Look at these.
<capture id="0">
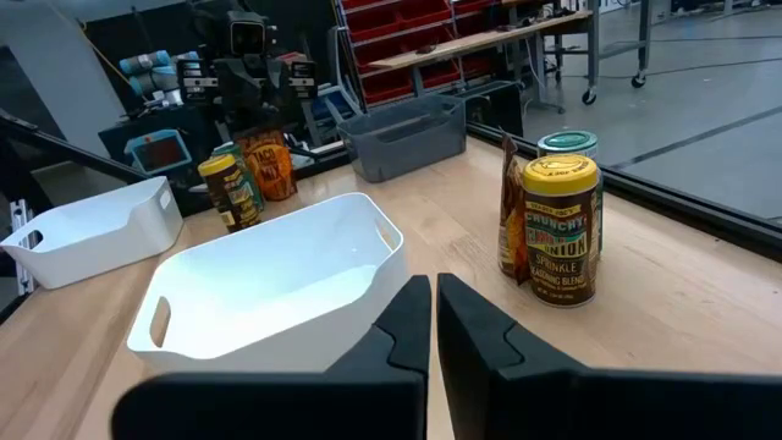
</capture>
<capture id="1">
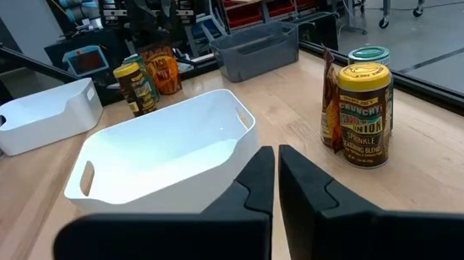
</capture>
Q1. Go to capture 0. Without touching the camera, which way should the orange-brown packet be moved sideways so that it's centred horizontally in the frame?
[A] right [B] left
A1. [B]

